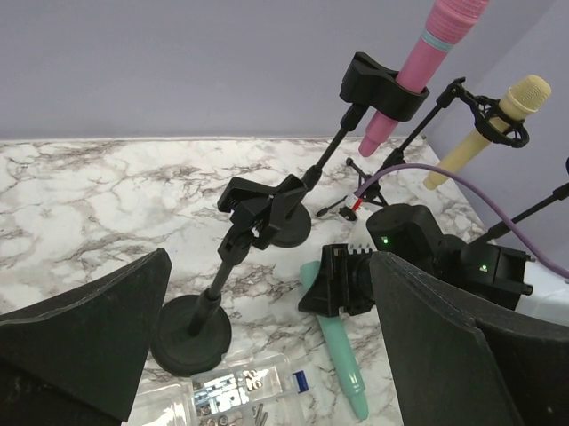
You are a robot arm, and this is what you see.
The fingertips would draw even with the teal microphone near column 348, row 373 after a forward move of 6.7 centimetres.
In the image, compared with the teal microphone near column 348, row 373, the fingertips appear higher.
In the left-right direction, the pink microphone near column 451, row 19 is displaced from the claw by 16.3 centimetres to the right.
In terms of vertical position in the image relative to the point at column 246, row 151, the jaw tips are further down.
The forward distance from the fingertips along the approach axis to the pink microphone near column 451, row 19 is 27.4 centimetres.
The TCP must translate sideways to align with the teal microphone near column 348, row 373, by 9.6 centimetres to the right.
